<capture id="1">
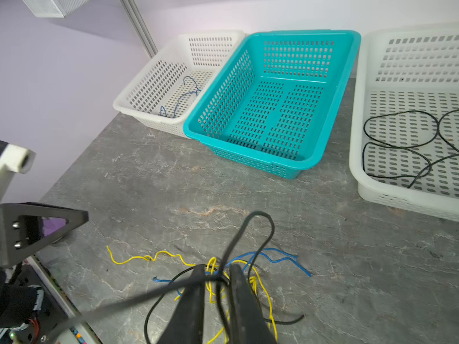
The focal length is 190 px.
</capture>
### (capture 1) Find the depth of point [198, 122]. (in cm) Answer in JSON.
{"answer_cm": 41.0}

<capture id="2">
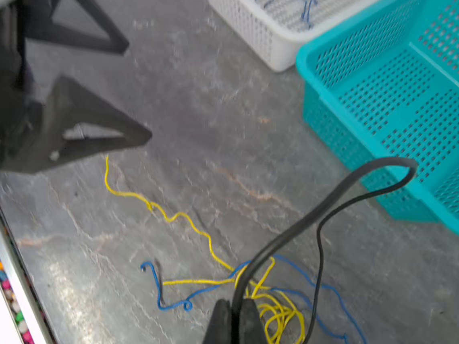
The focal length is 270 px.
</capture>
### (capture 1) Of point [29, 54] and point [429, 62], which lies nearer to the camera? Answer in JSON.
{"answer": "point [429, 62]"}

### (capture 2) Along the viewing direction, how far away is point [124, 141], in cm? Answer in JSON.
{"answer_cm": 19.8}

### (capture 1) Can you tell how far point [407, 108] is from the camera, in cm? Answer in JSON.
{"answer_cm": 41.1}

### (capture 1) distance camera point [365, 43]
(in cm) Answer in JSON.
{"answer_cm": 38.9}

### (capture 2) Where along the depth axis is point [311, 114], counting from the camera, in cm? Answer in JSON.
{"answer_cm": 36.9}

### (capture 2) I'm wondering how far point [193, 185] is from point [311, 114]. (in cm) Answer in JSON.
{"answer_cm": 18.3}

